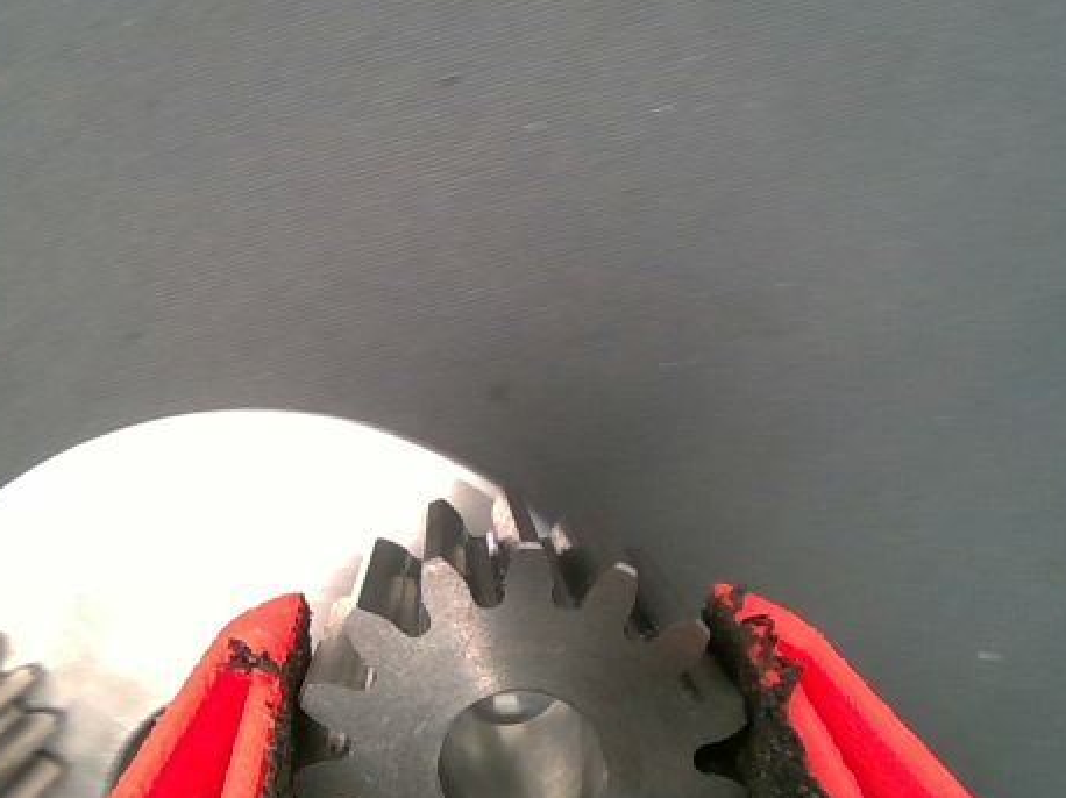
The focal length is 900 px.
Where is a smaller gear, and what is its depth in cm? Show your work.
Location: (522, 771)
Edge pixels: (314, 721), (733, 732)
Span in the image = √((733 - 314)² + (732 - 721)²) = 419 px
True span ≈ 3.8 cm
Depth = focal length · true span / span in the image = 900 · 3.8 / 419 = 8.2 cm
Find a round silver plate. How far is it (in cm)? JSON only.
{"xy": [185, 515], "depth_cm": 14.2}
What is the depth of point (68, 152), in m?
0.142
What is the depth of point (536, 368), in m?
0.144
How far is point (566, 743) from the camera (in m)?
0.086
